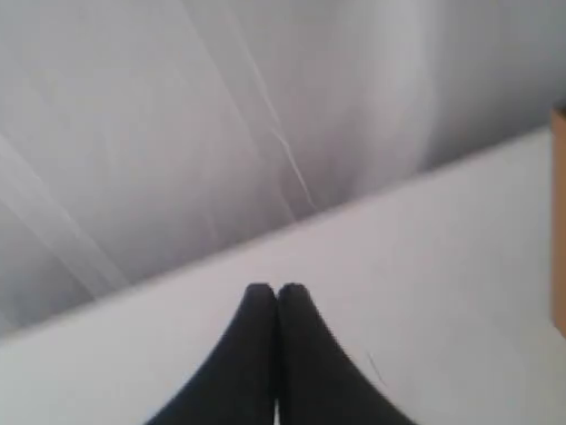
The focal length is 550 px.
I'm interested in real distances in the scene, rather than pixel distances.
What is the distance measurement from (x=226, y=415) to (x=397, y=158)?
780 mm

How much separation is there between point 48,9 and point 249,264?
1.288 feet

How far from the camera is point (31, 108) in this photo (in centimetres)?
67.3

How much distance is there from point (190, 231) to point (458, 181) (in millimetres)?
395

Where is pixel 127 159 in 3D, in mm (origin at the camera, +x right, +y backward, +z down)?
(-215, -748, -73)

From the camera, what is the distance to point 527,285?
0.591 m

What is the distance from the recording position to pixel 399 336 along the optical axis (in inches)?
23.18

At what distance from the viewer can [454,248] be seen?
0.656 metres

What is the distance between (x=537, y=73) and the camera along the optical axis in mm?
779

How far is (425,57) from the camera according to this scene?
0.737 metres

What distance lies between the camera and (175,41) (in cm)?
66.2

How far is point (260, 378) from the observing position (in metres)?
0.081

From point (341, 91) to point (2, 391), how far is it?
1.902 feet

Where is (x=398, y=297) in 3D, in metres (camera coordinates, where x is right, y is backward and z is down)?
(0.129, -0.626, 0.095)

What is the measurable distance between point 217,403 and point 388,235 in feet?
2.110

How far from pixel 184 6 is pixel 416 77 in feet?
1.076

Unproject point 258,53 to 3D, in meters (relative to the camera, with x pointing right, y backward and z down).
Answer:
(-0.032, -0.696, -0.205)

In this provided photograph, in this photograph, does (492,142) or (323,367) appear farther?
(492,142)

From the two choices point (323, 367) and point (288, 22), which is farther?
point (288, 22)

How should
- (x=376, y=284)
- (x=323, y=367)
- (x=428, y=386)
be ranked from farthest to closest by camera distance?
1. (x=376, y=284)
2. (x=428, y=386)
3. (x=323, y=367)

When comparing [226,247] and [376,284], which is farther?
[226,247]

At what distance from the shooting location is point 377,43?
2.351ft

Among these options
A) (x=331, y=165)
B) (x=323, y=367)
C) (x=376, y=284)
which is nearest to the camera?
(x=323, y=367)
